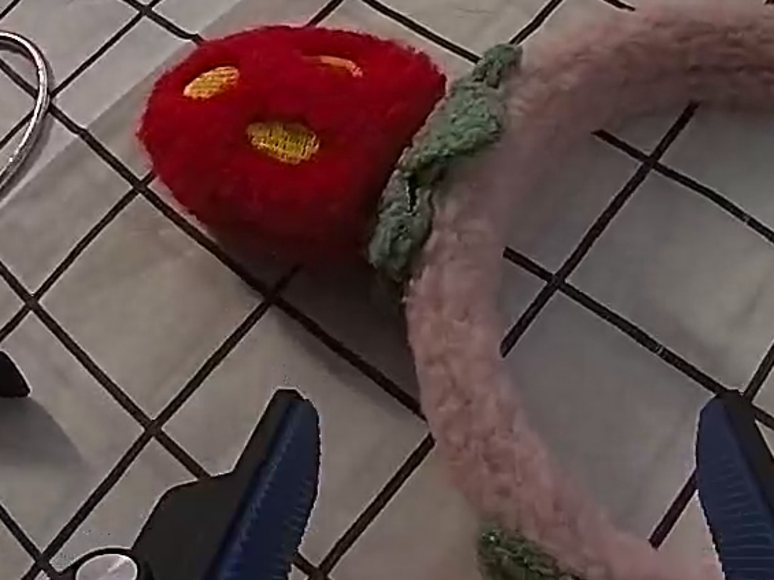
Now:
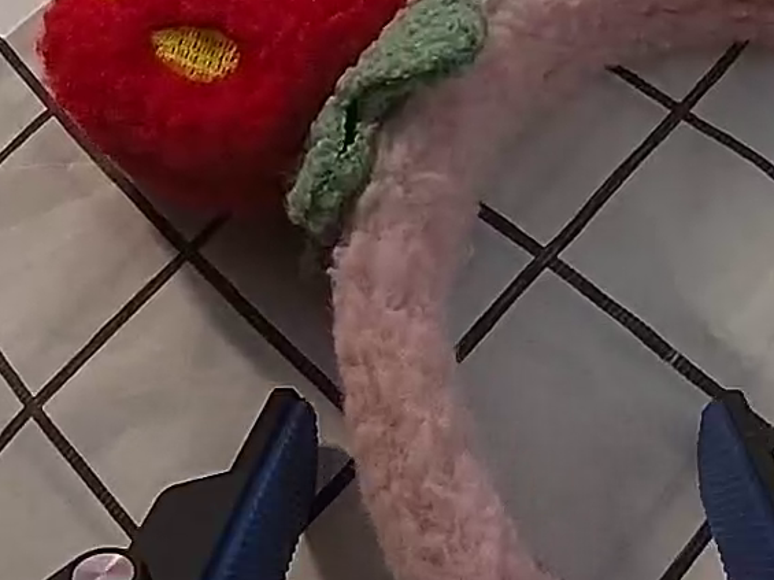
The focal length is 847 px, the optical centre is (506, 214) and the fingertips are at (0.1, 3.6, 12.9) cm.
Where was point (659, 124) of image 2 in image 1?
[635, 173]
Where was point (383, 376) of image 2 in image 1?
[456, 369]
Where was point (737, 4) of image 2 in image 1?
[691, 74]
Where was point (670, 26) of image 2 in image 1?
[639, 95]
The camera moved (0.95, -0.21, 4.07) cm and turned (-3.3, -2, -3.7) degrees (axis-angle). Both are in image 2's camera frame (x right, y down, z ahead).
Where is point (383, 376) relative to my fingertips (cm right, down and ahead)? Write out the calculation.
Match in image 1: (456, 369)
Lens distortion: small
Corrected for the turn = (456, 369) rotated by (3.3, 2, 3.7) degrees = (478, 316)
Disparity in x = 478 - 383 = 95 px
Pixels from centre = 478 - 506 = -28 px
Depth = (focal length · move right - pixels from centre · move ahead) / disparity = (847 · 0.95 - (-28) · 4.07) / 95 = (804.65 - (-113.96)) / 95 = 918.61 / 95 = 9.7 cm
Right of the camera = (x - centre x) · depth / focal length = (383 - 506) · 9.7 / 847 = -1.4 cm
Down from the camera = (y - centre y) · depth / focal length = (376 - 214) · 9.7 / 847 = 1.9 cm
Offset = (right, down, depth) - fingertips = (-1.4, 1.9, 9.7) - (0.1, 3.6, 12.9) = (-1.5, -1.7, -3.2) cm
Would closing now pinch that exact spot? no
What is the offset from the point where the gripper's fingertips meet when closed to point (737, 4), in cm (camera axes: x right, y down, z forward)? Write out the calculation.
Match in image 1: (691, 74)
Lens distortion: too large to triangulate
Depth by eye ≈ 14.1 cm
Right of the camera ≈ 4.0 cm
Down from the camera ≈ -3.7 cm
Offset = (right, down, depth) - fingertips = (4.0, -3.7, 14.1) - (0.1, 3.6, 12.9) = (3.9, -7.3, 1.2) cm
Would closing now pinch that exact spot? no
